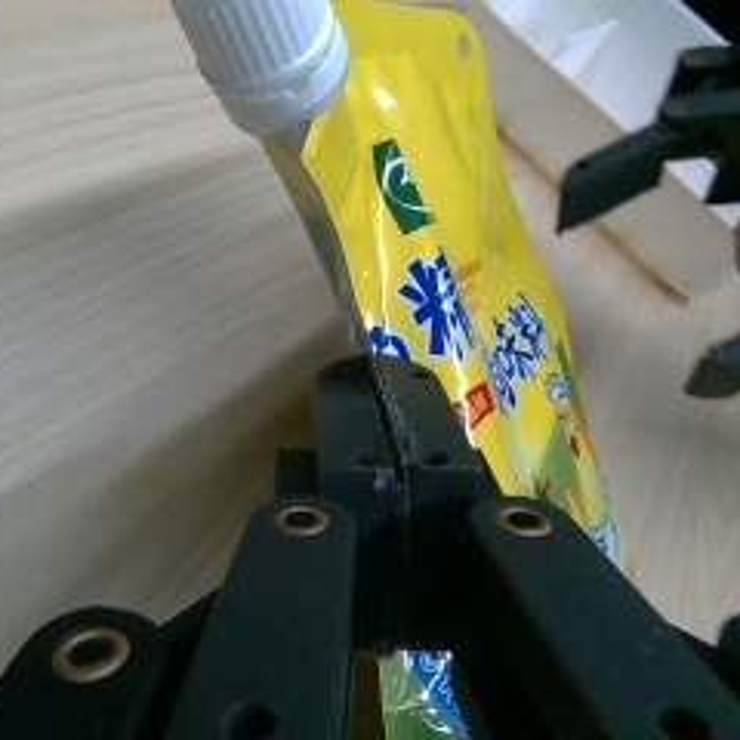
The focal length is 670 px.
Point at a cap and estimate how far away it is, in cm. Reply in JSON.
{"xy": [269, 53], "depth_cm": 9.1}
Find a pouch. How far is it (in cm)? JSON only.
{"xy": [460, 309], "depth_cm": 14.1}
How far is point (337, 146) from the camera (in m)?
0.11
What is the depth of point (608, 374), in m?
0.31
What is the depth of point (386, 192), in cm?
13.0
